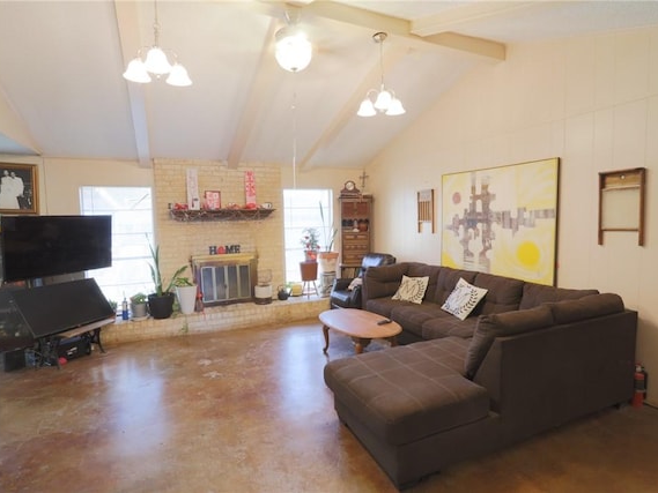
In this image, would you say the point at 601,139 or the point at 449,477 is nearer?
the point at 449,477

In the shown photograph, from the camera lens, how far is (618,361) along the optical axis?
2.63 meters

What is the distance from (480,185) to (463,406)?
2.81 metres

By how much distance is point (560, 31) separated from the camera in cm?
304

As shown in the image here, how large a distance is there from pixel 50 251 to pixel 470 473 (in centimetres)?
441

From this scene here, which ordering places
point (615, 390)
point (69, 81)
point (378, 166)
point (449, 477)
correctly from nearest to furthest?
point (449, 477), point (615, 390), point (69, 81), point (378, 166)

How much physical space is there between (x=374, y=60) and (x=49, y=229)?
3.87 m

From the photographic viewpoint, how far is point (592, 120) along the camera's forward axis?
307cm

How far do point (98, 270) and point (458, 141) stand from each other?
510cm

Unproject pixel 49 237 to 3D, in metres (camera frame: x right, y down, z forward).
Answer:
(-2.99, -0.10, 3.90)

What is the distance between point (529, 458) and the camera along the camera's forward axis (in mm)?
2231

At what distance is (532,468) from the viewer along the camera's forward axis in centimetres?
215

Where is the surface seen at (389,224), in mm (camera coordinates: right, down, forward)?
(967, -355, 5862)

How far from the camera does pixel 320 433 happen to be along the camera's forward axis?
2540mm

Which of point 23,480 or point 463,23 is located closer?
point 23,480

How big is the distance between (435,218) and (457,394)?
3094 mm

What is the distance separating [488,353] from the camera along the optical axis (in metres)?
2.22

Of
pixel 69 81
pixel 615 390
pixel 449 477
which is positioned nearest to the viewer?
pixel 449 477

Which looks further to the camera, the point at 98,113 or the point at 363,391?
the point at 98,113

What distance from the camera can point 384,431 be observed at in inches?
75.9

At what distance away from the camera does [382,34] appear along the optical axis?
3.22 metres

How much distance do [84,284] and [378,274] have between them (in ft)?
11.8

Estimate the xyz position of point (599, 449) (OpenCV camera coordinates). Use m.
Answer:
(1.71, 1.29, 2.30)
